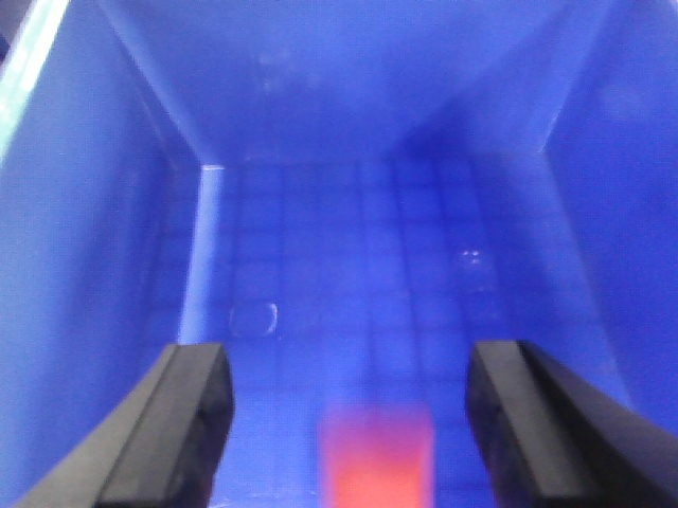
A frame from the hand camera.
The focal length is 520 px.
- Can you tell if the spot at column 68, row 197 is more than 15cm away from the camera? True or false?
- true
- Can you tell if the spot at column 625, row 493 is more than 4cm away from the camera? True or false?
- true
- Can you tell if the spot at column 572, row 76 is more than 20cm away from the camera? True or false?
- true
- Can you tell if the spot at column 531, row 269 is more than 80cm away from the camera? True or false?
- false
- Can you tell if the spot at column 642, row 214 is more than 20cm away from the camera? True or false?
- true
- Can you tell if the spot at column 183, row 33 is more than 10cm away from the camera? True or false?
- true
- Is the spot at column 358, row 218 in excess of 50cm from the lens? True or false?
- false
